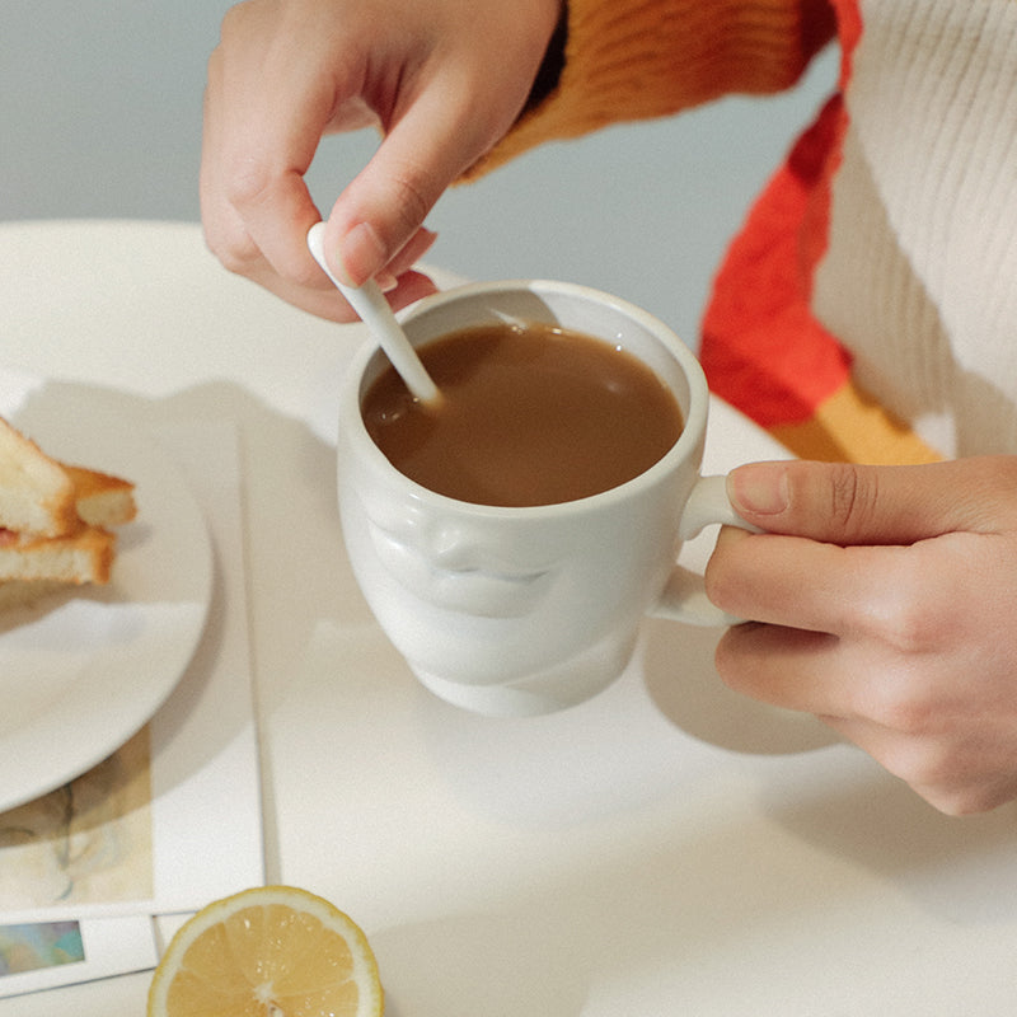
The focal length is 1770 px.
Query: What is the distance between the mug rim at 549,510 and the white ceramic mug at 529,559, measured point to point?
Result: roughly 1.3 cm
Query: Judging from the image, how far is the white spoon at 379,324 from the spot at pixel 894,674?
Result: roughly 15.4 cm
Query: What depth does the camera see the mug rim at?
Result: roughly 40.6 cm
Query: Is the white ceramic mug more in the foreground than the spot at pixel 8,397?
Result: yes
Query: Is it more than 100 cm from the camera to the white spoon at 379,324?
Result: no
